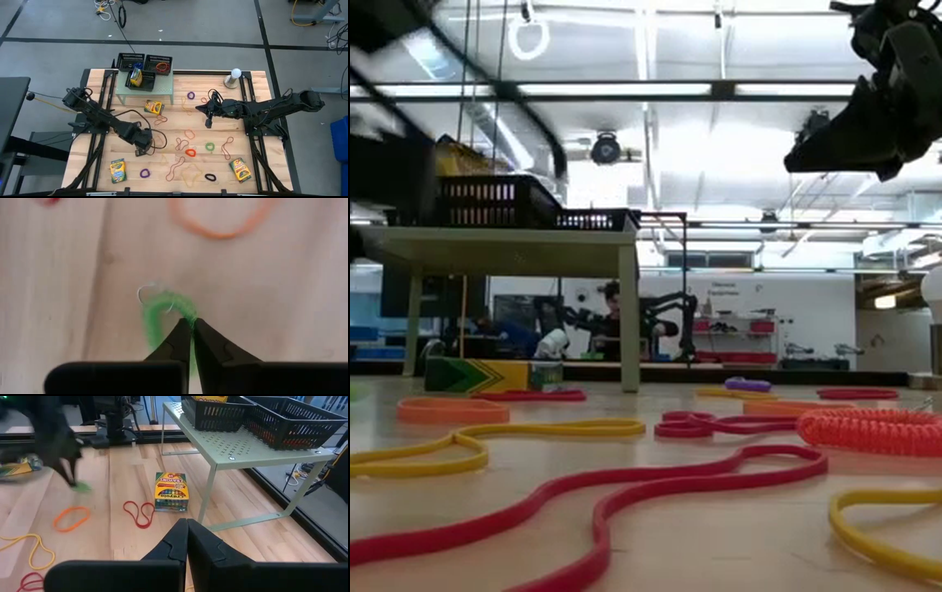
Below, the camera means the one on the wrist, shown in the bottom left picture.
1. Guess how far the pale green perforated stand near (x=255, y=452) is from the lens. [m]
Around 0.281 m
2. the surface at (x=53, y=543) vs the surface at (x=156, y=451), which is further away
The surface at (x=156, y=451)
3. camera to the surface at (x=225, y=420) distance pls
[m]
Around 0.316 m
